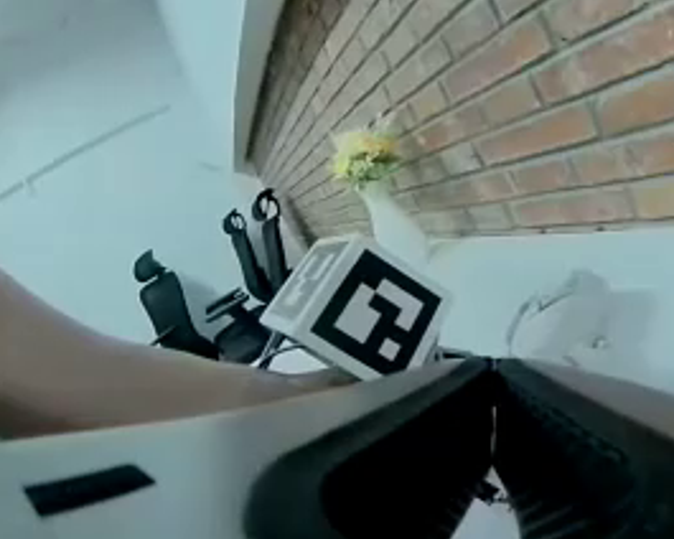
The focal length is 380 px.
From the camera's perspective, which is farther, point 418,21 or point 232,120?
point 232,120

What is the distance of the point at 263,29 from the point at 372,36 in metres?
0.43

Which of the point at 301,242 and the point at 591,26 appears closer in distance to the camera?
the point at 591,26

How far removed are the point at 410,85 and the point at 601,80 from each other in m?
0.38

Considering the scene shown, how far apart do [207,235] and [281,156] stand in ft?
4.22

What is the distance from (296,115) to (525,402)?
1356 mm

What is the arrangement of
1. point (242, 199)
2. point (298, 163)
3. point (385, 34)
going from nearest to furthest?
point (385, 34), point (298, 163), point (242, 199)

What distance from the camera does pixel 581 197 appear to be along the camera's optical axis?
420 mm

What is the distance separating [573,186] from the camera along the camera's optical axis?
42.3 cm

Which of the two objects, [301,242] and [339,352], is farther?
[301,242]

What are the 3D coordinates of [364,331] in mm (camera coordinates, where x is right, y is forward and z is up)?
(13, 196, -30)

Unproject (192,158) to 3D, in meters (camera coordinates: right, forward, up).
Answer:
(-1.069, 2.846, 0.734)

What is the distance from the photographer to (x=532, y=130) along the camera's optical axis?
43.0cm

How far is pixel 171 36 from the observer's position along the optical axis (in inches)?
97.64

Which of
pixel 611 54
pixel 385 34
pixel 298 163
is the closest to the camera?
pixel 611 54

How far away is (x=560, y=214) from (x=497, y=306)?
0.16m

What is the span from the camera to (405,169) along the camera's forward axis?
32.24 inches

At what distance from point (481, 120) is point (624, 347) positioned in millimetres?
379

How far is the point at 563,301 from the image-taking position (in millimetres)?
277

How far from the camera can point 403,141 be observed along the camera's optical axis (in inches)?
29.80

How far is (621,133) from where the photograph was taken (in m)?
0.31

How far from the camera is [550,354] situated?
0.26 m

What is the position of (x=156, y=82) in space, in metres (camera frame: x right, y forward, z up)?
(-1.395, 2.711, 1.236)
